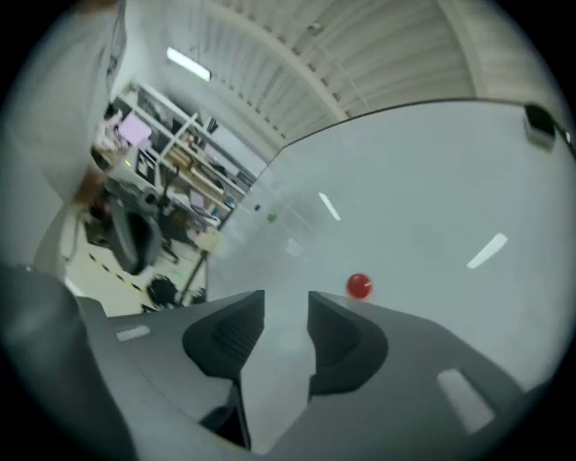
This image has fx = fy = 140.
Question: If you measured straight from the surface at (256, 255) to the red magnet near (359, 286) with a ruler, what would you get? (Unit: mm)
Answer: about 271 mm

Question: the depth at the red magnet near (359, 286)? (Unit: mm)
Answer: about 135 mm

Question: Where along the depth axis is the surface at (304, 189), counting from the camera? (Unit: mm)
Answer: about 357 mm

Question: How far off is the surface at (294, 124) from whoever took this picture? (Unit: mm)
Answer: about 2059 mm

